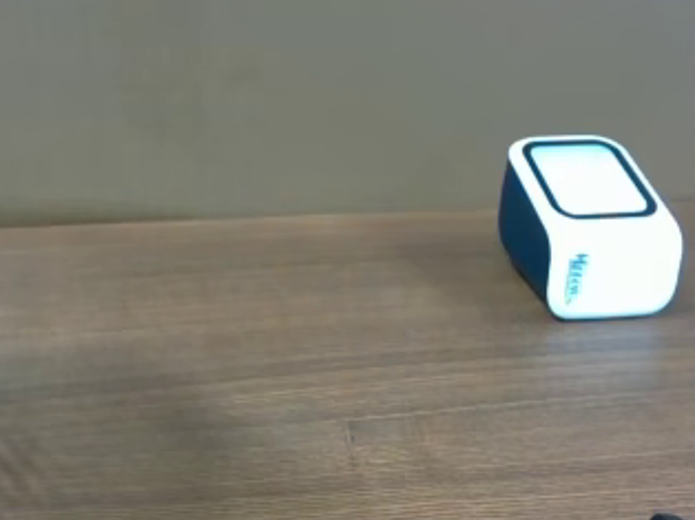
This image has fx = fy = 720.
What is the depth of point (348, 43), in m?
0.568
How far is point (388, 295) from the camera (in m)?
0.506
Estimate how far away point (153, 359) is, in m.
0.441
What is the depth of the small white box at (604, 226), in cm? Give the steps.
Real size ≈ 12.0 cm
Edge pixels: (499, 226), (678, 226)
Apparent size = 678 − 499 = 179 px
Distance = focal length × real size ÷ apparent size = 720 × 12.0 ÷ 179 = 48.3 cm
